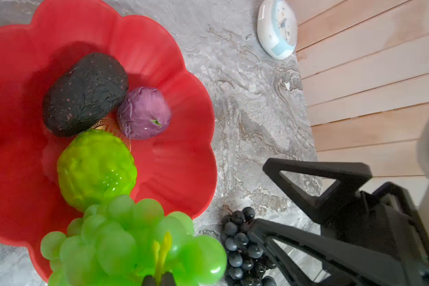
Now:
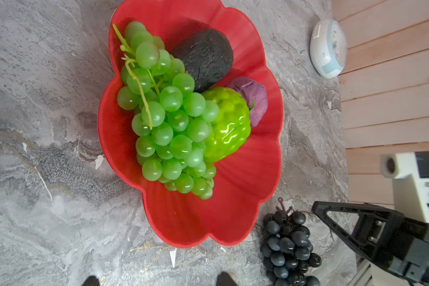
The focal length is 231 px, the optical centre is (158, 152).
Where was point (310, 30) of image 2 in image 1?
[255, 11]
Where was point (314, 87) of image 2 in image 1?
[266, 72]
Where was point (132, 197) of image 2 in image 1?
hidden
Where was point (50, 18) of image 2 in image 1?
out of view
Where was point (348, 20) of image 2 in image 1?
out of view
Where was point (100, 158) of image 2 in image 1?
out of view
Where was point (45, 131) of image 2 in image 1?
out of view
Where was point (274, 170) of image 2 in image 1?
[210, 179]
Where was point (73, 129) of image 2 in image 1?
out of view
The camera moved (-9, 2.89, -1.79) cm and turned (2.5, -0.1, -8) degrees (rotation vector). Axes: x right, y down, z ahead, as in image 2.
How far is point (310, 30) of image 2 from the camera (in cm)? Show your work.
Match in image 1: (255, 11)
Lens distortion: small, but non-square pixels can throw off triangulation
Depth by eye ≈ 48.0 cm
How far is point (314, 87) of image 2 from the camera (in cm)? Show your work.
Match in image 1: (266, 72)
Lens distortion: small
Without the rotation = (266, 72) rotated by (-2.5, 0.1, 8) degrees = (274, 99)
Parallax in x = 274 − 314 = -40 px
Pixels from centre = 274 − 158 = 116 px
Depth = (focal length × move right − pixels from centre × move ahead) ÷ parallax = (231 × (-9) − 116 × (-1.79)) ÷ (-40) = (-2079 − (-207.64)) ÷ (-40) = -1871.36 ÷ (-40) = 46.8 cm
